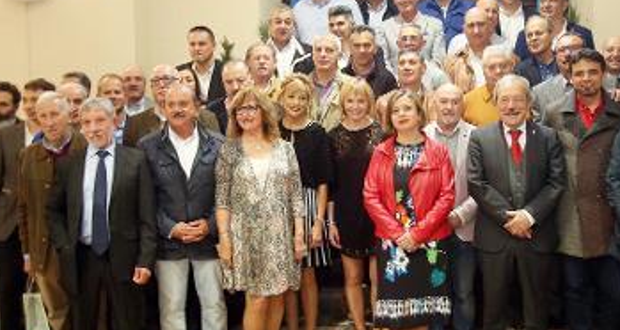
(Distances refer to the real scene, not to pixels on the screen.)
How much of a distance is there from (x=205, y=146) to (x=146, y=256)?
0.63 meters

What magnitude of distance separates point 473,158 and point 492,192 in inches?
7.9

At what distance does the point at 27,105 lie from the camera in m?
4.44

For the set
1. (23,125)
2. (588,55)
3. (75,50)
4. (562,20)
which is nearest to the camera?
(588,55)

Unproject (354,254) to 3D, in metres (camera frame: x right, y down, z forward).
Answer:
(0.24, 0.48, 4.05)

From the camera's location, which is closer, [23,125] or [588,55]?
[588,55]

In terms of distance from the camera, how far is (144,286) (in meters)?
4.22

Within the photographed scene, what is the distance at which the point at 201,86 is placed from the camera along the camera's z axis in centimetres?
514

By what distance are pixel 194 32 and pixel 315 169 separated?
1563 mm

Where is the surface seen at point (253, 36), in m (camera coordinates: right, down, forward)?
(-0.50, -1.14, 6.89)

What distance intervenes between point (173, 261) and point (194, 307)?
22.5 inches

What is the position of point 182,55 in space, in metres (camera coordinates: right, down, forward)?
(-1.13, -0.97, 7.01)

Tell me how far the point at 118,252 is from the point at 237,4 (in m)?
3.61

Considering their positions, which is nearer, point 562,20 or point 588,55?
point 588,55

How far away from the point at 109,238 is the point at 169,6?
3.63 metres

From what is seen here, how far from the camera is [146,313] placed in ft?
14.4

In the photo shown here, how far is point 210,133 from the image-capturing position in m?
4.08

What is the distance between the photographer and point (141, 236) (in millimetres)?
3861

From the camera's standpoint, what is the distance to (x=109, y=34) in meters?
6.64

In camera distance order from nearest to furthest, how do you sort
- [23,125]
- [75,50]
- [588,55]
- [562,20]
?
[588,55], [23,125], [562,20], [75,50]

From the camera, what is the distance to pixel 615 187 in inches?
140

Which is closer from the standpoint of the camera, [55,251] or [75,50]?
[55,251]

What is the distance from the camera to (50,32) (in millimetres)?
6665
